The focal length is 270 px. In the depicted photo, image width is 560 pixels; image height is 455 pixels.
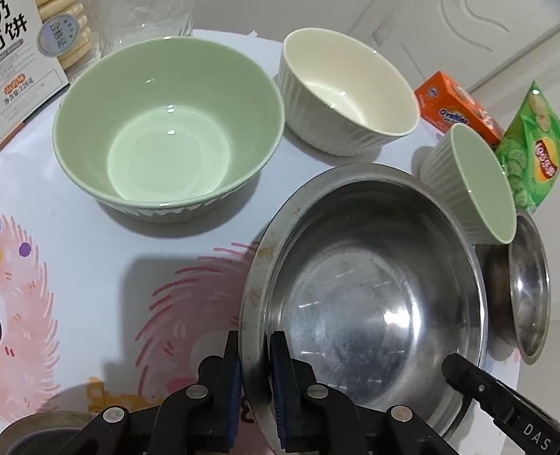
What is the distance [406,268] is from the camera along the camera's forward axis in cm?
18.8

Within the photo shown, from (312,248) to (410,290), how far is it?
9.3 centimetres

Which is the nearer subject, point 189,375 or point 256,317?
point 256,317

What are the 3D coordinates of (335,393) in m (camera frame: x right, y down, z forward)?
(0.018, 0.051, 0.073)

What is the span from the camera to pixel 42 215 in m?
0.132

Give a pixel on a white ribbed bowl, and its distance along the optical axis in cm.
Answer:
(349, 91), 23.8 cm

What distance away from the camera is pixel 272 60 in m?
0.234

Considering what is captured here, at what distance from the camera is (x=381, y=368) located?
16.9cm

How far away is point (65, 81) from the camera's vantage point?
0.154 m

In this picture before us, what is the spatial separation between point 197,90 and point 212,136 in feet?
0.120

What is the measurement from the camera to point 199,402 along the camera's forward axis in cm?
6.4

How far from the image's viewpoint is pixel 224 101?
163mm

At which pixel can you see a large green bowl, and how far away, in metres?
(168,131), 0.177 metres

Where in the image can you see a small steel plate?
(526, 295)

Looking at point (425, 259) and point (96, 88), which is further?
point (425, 259)

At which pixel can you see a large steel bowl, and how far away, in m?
[367,286], 0.181 m

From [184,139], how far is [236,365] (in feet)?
0.507

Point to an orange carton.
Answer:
(455, 105)

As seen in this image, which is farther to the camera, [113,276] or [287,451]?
[113,276]

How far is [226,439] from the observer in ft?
0.184

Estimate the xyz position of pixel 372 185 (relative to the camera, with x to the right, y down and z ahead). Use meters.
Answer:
(0.054, -0.025, 0.152)

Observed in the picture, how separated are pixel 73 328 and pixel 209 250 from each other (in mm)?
101

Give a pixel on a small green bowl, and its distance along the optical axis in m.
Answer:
(473, 184), 0.254 m
